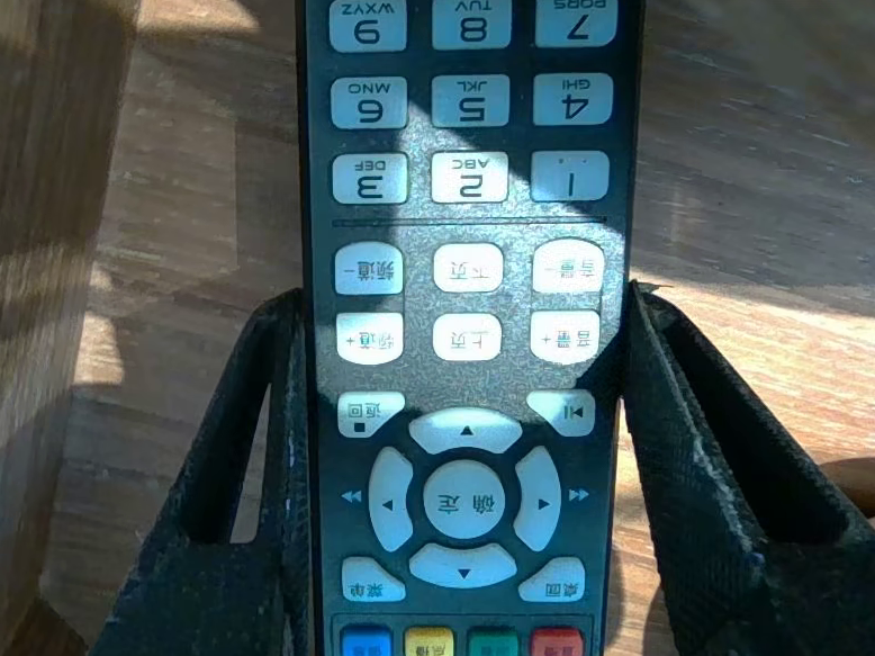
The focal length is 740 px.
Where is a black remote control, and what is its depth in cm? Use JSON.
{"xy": [471, 129], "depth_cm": 10.1}
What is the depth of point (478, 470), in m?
0.110
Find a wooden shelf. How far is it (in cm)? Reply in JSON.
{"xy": [800, 276], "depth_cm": 13.5}
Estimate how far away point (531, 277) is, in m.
0.104
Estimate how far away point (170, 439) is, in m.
0.146
